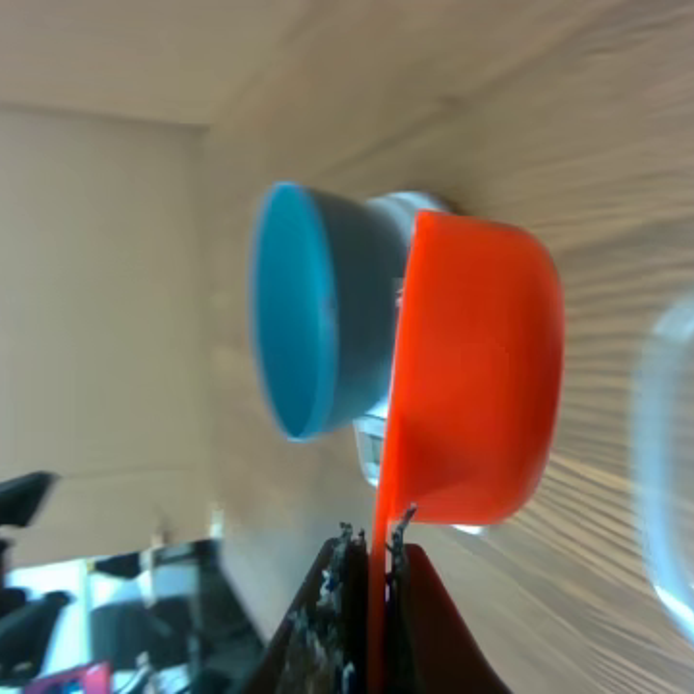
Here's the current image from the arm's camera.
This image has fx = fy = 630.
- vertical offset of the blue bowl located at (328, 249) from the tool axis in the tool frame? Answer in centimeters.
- It's 2.3 centimeters down in the gripper's frame.
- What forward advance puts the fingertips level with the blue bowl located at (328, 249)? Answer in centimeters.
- Approx. 25.8 centimeters.
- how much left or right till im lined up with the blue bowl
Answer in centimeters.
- From here, 3.5 centimeters to the left.
